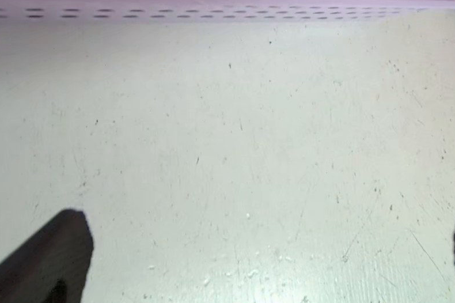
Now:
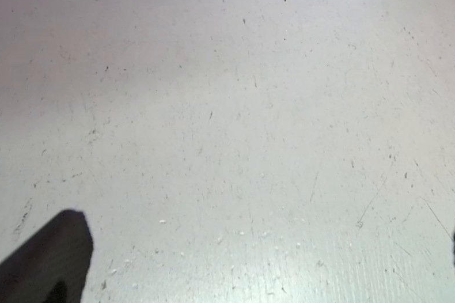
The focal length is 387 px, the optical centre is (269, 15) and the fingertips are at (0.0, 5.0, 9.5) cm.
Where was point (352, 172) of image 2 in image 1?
[337, 208]
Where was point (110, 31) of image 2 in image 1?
[100, 86]
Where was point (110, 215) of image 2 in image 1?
[100, 264]
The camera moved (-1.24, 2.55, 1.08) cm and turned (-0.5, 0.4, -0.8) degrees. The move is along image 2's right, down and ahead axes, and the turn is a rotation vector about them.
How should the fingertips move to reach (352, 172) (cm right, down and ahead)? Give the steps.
Match in image 1: (337, 208)
Lens distortion: small, but non-square pixels can throw off triangulation
Depth by eye ≈ 26.8 cm
Right of the camera ≈ 5.8 cm
Down from the camera ≈ 10.2 cm
From the fingertips = (right, down, depth) - fingertips = (5.8, 10.2, 26.8) - (0.0, 5.0, 9.5) = (5.8, 5.2, 17.3) cm
Is that point where the fingertips would close? no
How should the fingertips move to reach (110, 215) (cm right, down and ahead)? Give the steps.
Match in image 1: (100, 264)
Lens distortion: small, but non-square pixels can throw off triangulation
Depth by eye ≈ 18.8 cm
Right of the camera ≈ -7.7 cm
Down from the camera ≈ 9.1 cm
From the fingertips = (right, down, depth) - fingertips = (-7.7, 9.1, 18.8) - (0.0, 5.0, 9.5) = (-7.7, 4.1, 9.3) cm
Is that point where the fingertips would close? no
